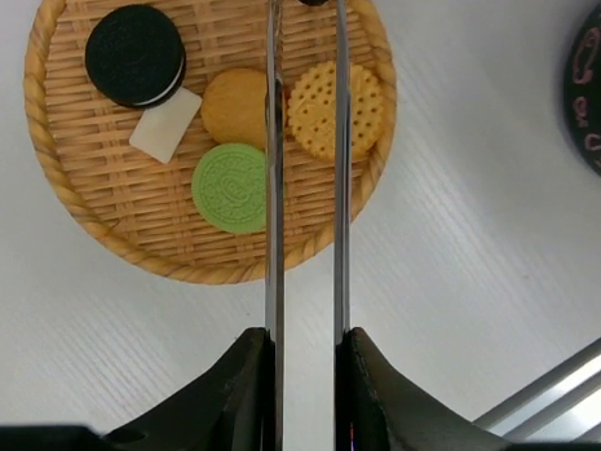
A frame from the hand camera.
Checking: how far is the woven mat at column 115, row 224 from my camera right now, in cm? Maybe 25.4 cm.
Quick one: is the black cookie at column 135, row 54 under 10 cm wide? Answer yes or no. yes
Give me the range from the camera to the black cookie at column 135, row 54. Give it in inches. Estimated at 9.0 in.
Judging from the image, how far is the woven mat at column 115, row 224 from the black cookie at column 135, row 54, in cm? That's roughly 8.1 cm.
